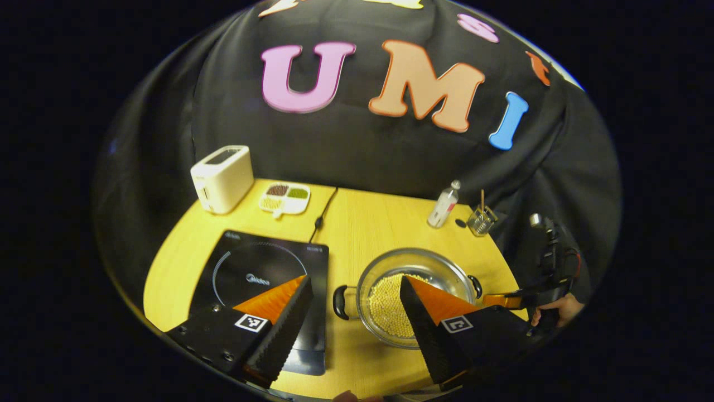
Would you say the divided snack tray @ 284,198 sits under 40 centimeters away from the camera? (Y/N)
N.

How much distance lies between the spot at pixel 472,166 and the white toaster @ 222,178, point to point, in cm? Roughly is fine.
82 centimeters.

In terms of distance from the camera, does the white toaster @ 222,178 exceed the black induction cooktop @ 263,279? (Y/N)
Y.

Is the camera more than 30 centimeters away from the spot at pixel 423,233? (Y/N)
Y.

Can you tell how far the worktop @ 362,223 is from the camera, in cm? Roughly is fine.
51 centimeters.

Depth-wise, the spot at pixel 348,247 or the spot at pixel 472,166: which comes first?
The spot at pixel 348,247.

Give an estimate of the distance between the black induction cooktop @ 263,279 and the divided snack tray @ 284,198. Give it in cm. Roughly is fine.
31 centimeters.

